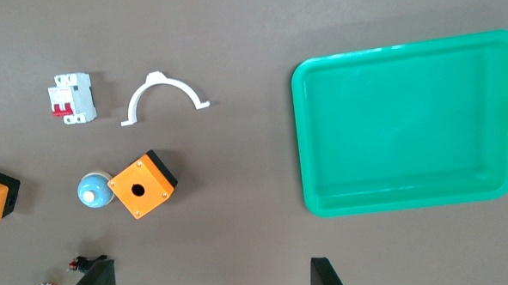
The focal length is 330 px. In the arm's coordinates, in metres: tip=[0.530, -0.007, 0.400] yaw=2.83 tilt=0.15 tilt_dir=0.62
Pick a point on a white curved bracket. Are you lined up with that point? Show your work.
White curved bracket: at (156, 78)
Where the gripper would land: (248, 122)
Offset right in the image ≈ -0.147 m
Offset up in the image ≈ 0.074 m
Image right, in the arm's axes = (cos(yaw), sin(yaw)) = (cos(2.83), sin(2.83)) = (-0.952, 0.307)
Image up, in the arm's axes = (-sin(yaw), cos(yaw)) = (-0.307, -0.952)
Move = offset right · image right + offset up · image up = -0.147 · (-0.952, 0.307) + 0.074 · (-0.307, -0.952) = (0.117, -0.116) m
Target = tip + move = (0.530, -0.007) + (0.117, -0.116) = (0.647, -0.123) m
Distance to move = √(0.117² + (-0.116)²) = 0.165 m
Lined up (within 0.02 m)? 0.165 ≥ 0.02, so no
